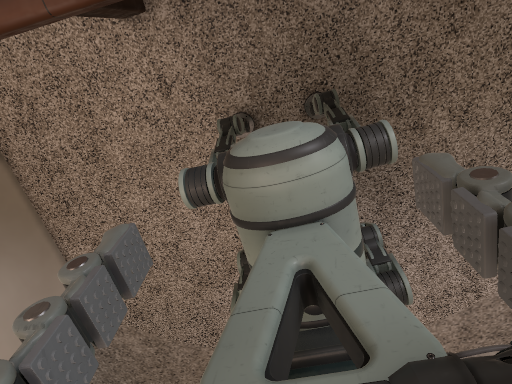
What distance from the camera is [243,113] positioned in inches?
49.48

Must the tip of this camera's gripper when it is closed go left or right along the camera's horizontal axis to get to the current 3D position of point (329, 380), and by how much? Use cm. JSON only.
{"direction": "right", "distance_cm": 7.0}

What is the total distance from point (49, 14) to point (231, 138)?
22.31 inches

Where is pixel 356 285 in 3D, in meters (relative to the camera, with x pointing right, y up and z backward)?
(0.137, -0.128, -0.481)

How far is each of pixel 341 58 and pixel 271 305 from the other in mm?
963

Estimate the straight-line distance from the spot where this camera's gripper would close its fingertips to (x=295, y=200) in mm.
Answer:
494

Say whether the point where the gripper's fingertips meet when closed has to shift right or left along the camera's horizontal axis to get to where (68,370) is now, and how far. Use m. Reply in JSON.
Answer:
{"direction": "left", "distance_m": 0.060}

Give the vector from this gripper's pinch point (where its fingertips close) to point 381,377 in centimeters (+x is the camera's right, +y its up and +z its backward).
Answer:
(12.0, -17.8, -20.8)

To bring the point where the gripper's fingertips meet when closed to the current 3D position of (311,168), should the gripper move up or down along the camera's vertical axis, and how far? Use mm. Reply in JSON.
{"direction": "up", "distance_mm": 51}

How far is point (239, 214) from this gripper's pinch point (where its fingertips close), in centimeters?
54.9

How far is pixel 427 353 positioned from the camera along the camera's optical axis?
0.367m

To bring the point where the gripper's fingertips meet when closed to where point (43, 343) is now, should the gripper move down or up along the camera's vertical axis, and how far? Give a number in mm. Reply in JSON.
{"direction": "down", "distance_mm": 31}

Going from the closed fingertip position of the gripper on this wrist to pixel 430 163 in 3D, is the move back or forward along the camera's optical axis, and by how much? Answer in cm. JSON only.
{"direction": "back", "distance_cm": 2.3}

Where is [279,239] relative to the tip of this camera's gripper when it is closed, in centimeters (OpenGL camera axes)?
(3.5, -7.6, -48.4)

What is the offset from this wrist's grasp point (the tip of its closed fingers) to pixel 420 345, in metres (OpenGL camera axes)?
(0.169, -0.155, -0.228)

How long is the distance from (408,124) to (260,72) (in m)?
0.565

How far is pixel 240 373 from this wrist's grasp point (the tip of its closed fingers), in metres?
0.325

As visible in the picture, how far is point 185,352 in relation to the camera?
1812 millimetres

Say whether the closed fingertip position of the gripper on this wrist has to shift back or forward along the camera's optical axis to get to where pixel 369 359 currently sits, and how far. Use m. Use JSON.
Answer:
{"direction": "forward", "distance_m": 0.250}

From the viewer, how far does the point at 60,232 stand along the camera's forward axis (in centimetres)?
152.2
